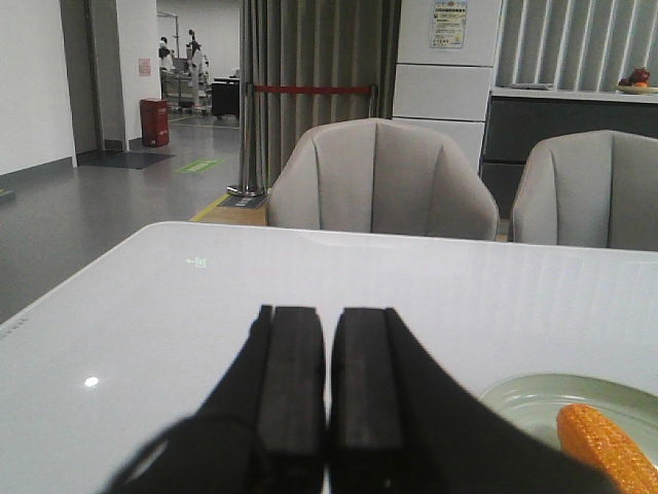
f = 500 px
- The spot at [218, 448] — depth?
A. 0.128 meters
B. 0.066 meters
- B.
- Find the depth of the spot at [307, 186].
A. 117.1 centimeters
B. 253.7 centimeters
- A.
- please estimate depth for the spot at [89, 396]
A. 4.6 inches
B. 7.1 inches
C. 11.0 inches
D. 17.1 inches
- D.
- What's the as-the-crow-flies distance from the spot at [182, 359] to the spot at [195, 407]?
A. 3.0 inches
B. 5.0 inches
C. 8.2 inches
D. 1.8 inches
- A.
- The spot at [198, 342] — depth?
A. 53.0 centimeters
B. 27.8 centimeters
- A.
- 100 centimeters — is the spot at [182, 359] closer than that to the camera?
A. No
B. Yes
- B.
